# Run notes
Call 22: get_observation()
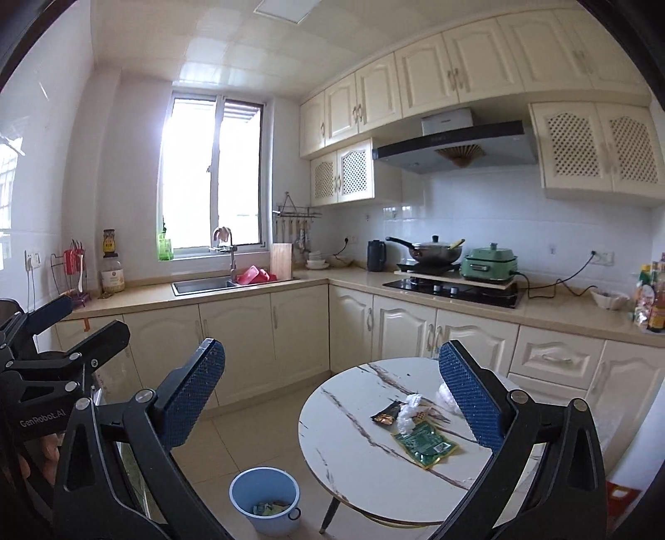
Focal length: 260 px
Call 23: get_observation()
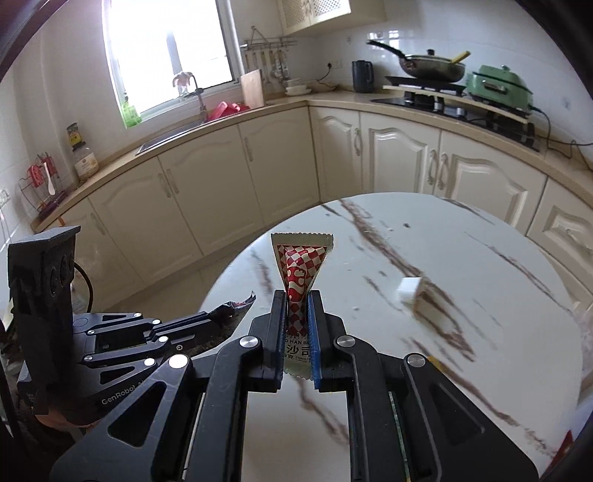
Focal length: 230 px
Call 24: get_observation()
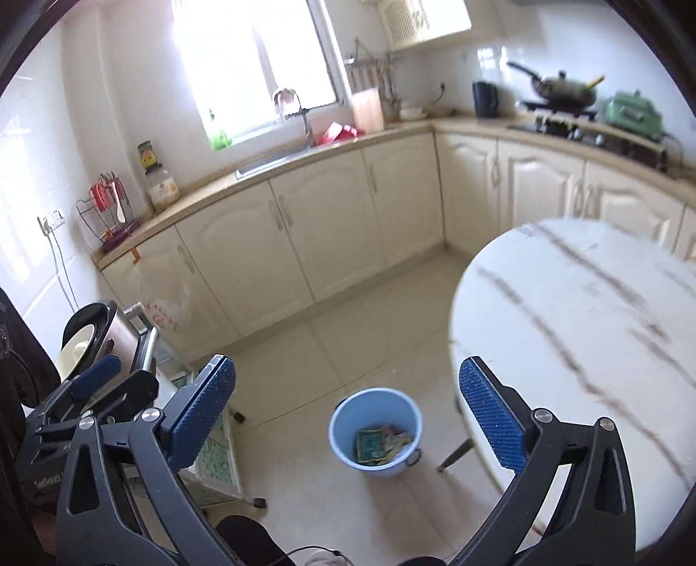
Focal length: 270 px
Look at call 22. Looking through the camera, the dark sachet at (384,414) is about 0.50 m away.
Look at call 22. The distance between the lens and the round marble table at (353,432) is 0.45 m.
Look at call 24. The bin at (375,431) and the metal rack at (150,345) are 0.74 m apart.
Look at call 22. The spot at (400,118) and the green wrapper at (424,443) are 1.54 m apart.
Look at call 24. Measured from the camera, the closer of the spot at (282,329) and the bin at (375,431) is the bin at (375,431).
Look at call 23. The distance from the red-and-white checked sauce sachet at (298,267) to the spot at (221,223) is 1.25 m.
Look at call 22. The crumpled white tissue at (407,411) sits 0.47 m from the camera.
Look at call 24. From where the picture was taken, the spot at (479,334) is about 0.26 m away.
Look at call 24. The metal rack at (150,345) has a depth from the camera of 0.61 m.
